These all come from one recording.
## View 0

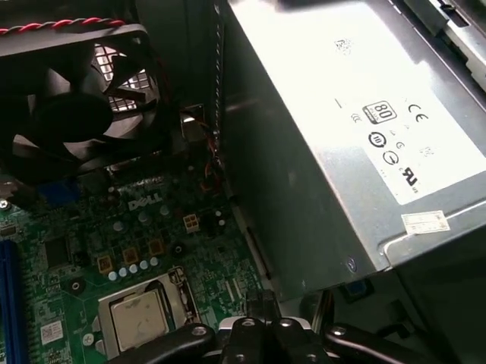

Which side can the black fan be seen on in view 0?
Left.
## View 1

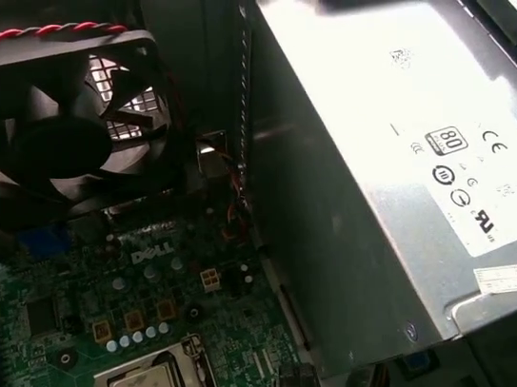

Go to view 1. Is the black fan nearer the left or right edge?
Left.
